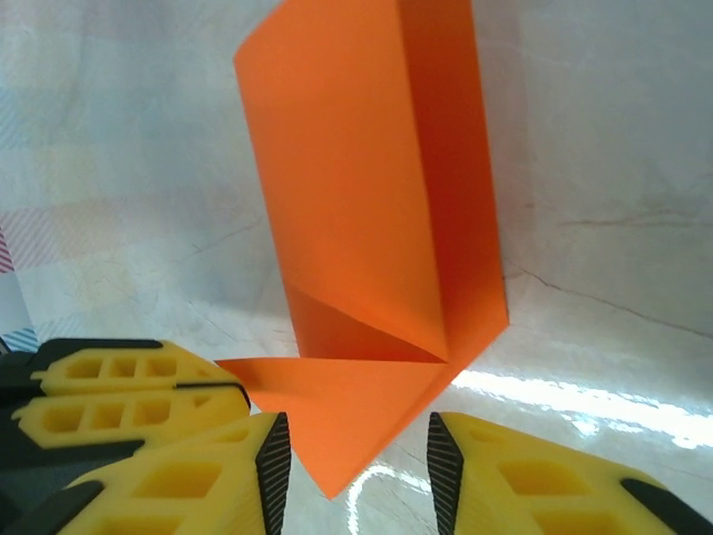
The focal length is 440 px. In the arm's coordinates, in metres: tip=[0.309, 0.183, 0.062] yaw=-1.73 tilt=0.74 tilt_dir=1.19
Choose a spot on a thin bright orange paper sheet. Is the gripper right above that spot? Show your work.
Thin bright orange paper sheet: pixel (362, 97)
Where the gripper would land: (438, 373)
Offset right in the picture: about -0.024 m
Offset up in the picture: about 0.069 m
Picture right, in the arm's axes = (cos(yaw), sin(yaw)) = (cos(-1.73), sin(-1.73)) = (-0.159, -0.987)
Picture up, in the arm's axes = (-sin(yaw), cos(yaw)) = (0.987, -0.159)
Move = offset right * picture right + offset up * picture up = -0.024 * (-0.159, -0.987) + 0.069 * (0.987, -0.159) = (0.072, 0.013) m
Goal = tip + move = (0.309, 0.183) + (0.072, 0.013) = (0.381, 0.196) m
Length of the move = sqrt(0.072^2 + 0.013^2) = 0.073 m
Lined up (within 0.02 m)? 0.073 >= 0.02, so no
